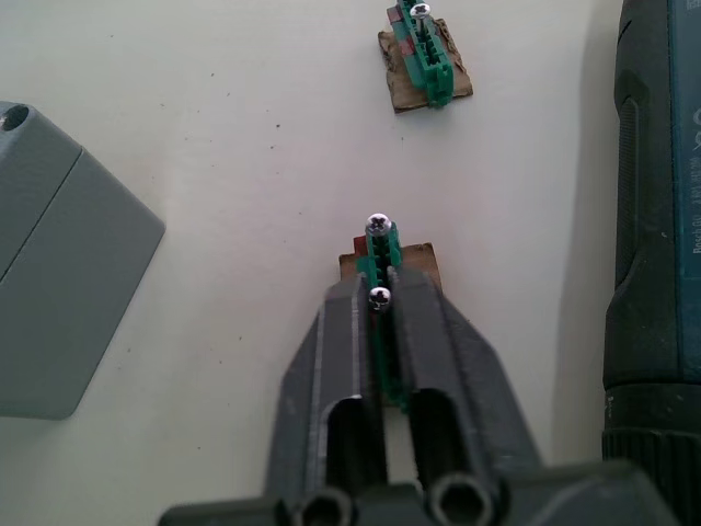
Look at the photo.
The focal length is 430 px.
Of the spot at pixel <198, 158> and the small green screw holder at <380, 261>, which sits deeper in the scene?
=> spot at pixel <198, 158>
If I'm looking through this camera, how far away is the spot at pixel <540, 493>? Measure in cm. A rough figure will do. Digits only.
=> 5
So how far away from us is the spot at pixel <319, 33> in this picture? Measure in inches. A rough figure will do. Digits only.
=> 7
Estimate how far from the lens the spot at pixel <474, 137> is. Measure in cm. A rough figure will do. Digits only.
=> 14
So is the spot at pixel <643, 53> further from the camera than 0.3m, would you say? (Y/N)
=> N.
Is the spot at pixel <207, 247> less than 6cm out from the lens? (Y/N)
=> N.
